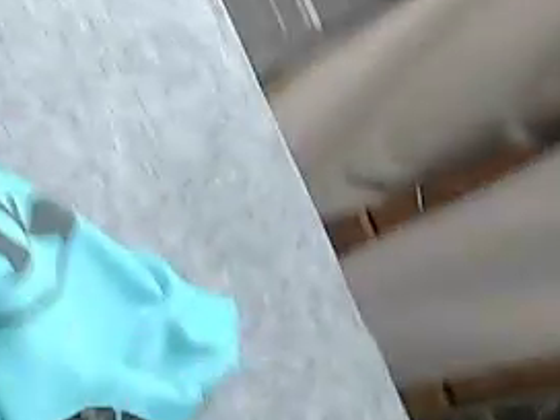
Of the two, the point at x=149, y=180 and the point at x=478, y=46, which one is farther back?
The point at x=478, y=46
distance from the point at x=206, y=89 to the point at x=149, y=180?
67 mm
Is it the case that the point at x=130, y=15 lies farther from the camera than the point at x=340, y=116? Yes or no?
No
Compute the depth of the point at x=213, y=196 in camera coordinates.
446 mm
